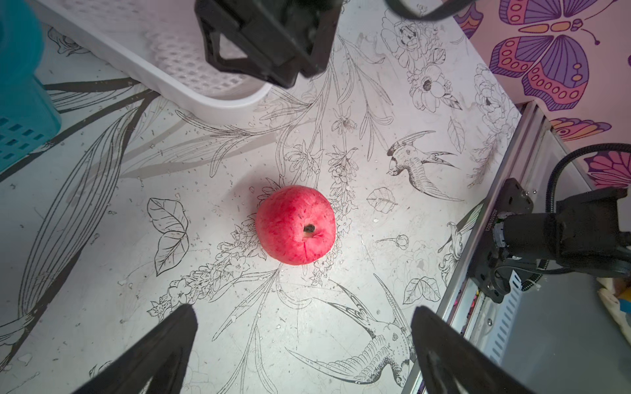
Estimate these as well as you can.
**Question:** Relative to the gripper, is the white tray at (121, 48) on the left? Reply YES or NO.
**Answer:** YES.

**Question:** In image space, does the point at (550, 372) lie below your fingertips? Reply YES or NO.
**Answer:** YES.

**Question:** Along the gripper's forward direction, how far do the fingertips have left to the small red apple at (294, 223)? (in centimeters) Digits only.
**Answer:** 8.5

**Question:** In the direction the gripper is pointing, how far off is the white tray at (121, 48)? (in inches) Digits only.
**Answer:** 4.8

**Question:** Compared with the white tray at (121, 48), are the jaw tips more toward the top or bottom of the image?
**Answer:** Bottom.

